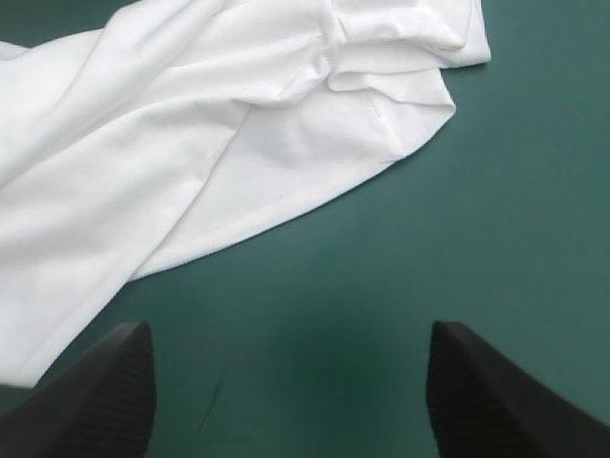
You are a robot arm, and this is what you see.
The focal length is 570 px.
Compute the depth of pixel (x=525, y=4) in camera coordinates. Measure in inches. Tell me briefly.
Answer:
Close to 12.0 inches.
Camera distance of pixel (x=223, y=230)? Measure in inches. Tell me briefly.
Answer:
Roughly 11.1 inches from the viewpoint.
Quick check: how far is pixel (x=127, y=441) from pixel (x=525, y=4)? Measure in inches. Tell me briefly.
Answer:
Around 11.6 inches.
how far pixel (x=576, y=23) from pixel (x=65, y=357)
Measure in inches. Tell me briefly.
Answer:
About 12.3 inches.
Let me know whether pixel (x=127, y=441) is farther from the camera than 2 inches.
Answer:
yes
